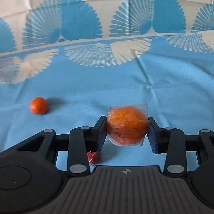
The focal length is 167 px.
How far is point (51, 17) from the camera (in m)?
0.458
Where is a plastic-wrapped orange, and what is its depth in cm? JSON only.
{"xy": [127, 124], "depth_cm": 12.3}
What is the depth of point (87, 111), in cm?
30.4
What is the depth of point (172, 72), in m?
0.380
